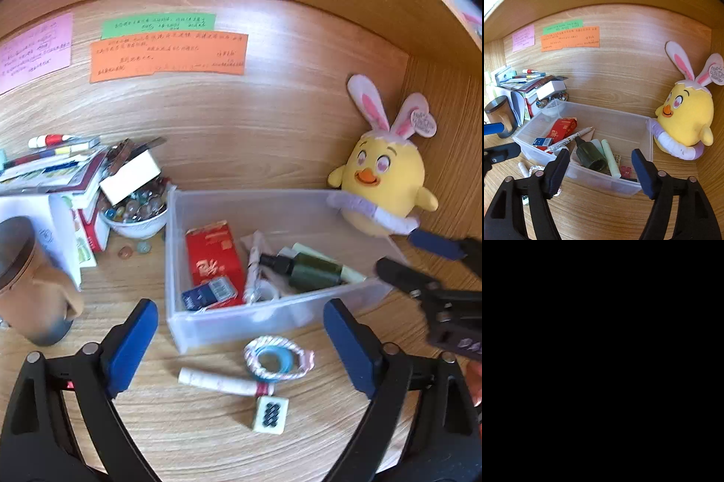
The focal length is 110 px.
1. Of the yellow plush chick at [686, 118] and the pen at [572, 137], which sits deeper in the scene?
The pen is further away.
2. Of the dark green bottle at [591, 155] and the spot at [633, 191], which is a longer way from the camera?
The dark green bottle at [591, 155] is more distant.
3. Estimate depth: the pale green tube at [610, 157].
0.212 meters from the camera.
